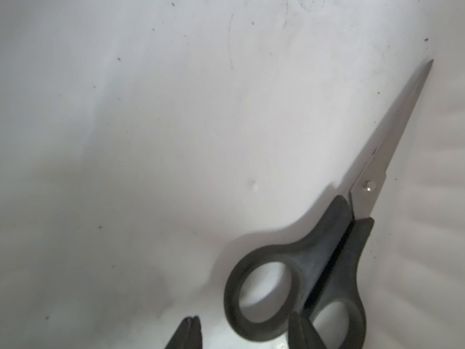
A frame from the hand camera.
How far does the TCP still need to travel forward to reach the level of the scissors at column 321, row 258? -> 2.5 cm
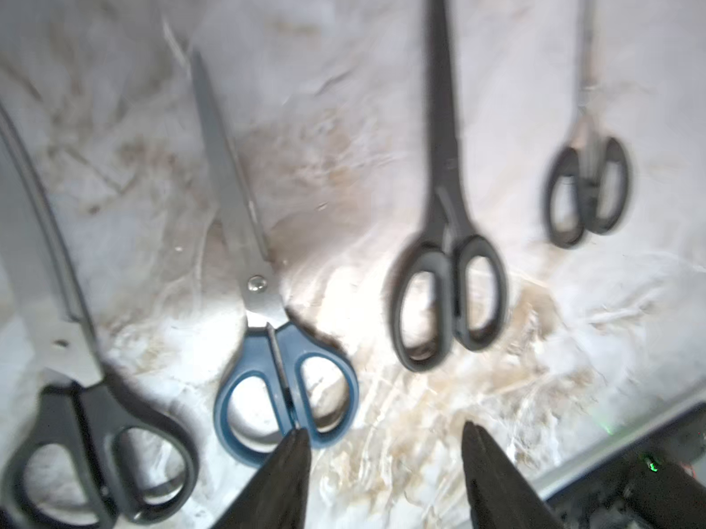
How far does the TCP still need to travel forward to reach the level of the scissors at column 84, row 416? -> 1.9 cm
